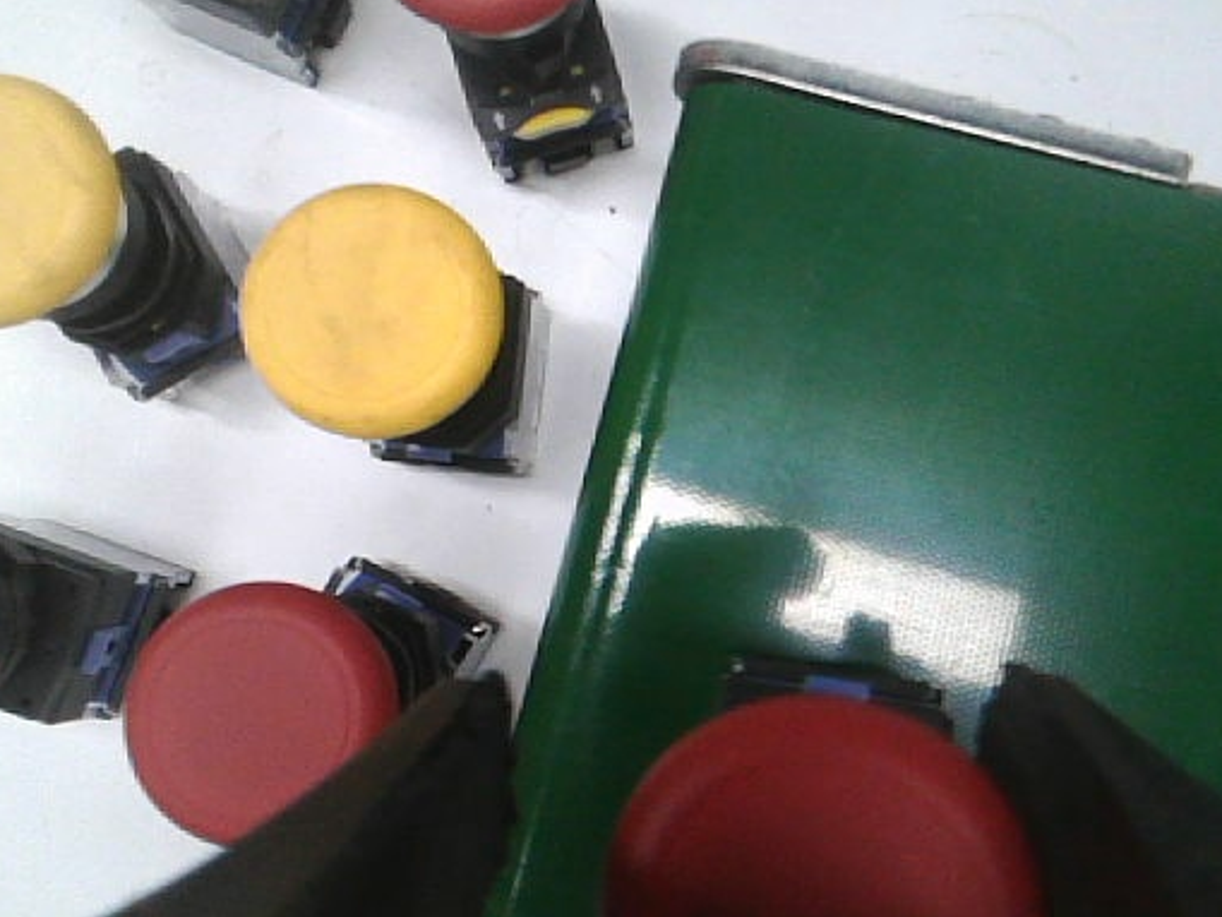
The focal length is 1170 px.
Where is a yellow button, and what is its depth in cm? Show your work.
Pixel: (370, 306)
Edges: (283, 220), (464, 402)
Apparent size = sqrt((464 - 283)^2 + (402 - 220)^2) = 257 px
Real size: about 3.7 cm
Depth = focal length * real size / apparent size = 1170 * 3.7 / 257 = 16.8 cm
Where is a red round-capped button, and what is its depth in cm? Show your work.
Pixel: (262, 685)
Edges: (139, 777), (358, 617)
Apparent size = sqrt((358 - 139)^2 + (777 - 617)^2) = 271 px
Real size: about 3.7 cm
Depth = focal length * real size / apparent size = 1170 * 3.7 / 271 = 16.0 cm
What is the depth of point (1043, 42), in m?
0.256
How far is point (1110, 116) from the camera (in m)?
0.255
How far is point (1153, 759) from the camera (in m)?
0.100
